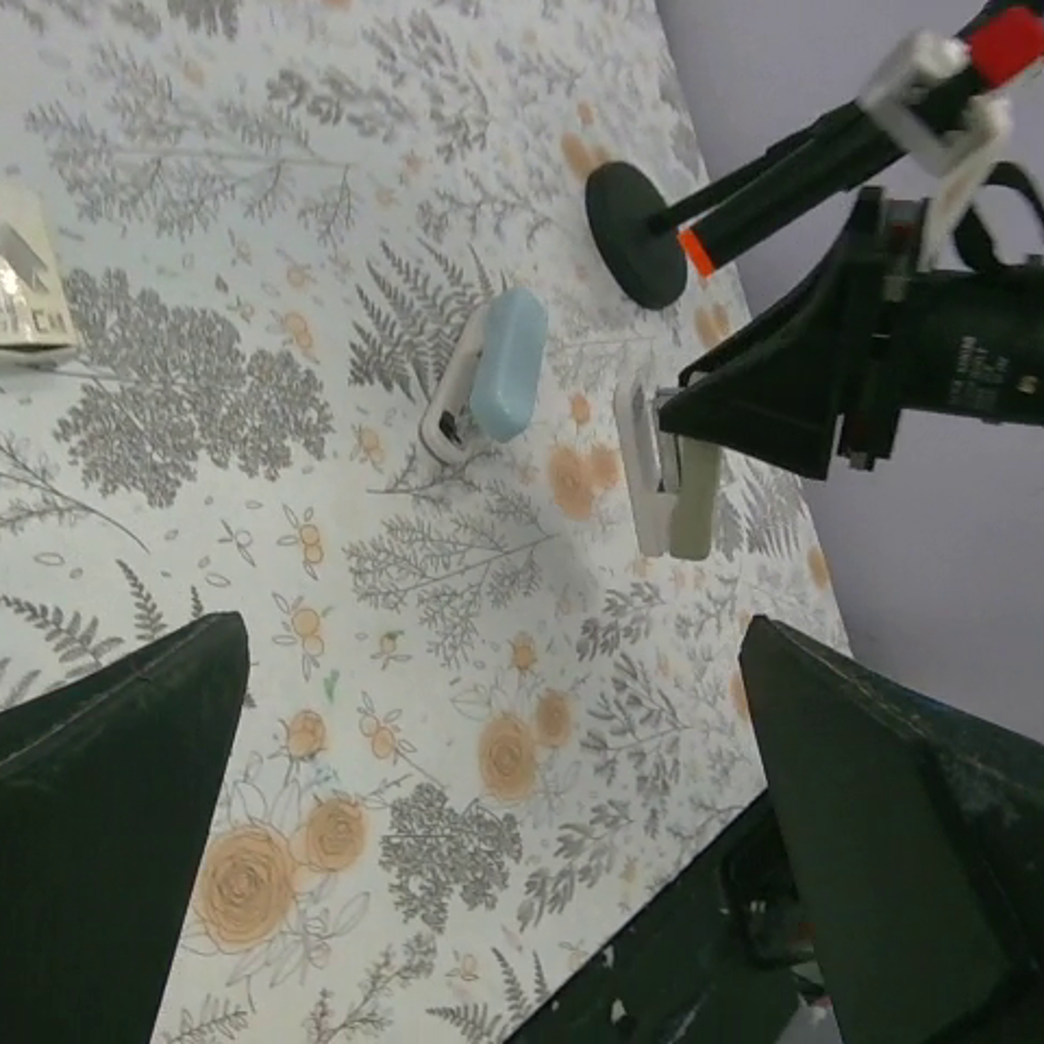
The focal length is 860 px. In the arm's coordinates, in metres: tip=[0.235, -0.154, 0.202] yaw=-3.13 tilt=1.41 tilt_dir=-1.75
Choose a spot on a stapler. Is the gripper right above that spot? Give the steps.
Stapler: pixel (483, 401)
Where the gripper would land: (52, 757)
Offset right in the picture ≈ 0.134 m
Offset up in the picture ≈ 0.174 m
Picture right, in the arm's axes = (cos(yaw), sin(yaw)) = (cos(-3.13), sin(-3.13)) = (-1.000, -0.012)
Picture up, in the arm's axes = (-sin(yaw), cos(yaw)) = (0.012, -1.000)
Move = offset right * picture right + offset up * picture up = 0.134 * (-1.000, -0.012) + 0.174 * (0.012, -1.000) = (-0.132, -0.176) m
Target = tip + move = (0.235, -0.154) + (-0.132, -0.176) = (0.103, -0.330) m
Length of the move = sqrt((-0.132)^2 + (-0.176)^2) = 0.220 m
Lined up (within 0.02 m)? 0.220 >= 0.02, so no
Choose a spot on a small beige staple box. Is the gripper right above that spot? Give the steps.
Small beige staple box: pixel (1, 270)
Where the gripper would land: (52, 757)
Offset right in the picture ≈ -0.058 m
Offset up in the picture ≈ 0.138 m
Picture right, in the arm's axes = (cos(yaw), sin(yaw)) = (cos(-3.13), sin(-3.13)) = (-1.000, -0.012)
Picture up, in the arm's axes = (-sin(yaw), cos(yaw)) = (0.012, -1.000)
Move = offset right * picture right + offset up * picture up = -0.058 * (-1.000, -0.012) + 0.138 * (0.012, -1.000) = (0.060, -0.137) m
Target = tip + move = (0.235, -0.154) + (0.060, -0.137) = (0.295, -0.291) m
Length of the move = sqrt(0.060^2 + (-0.137)^2) = 0.150 m
Lined up (within 0.02 m)? 0.150 >= 0.02, so no
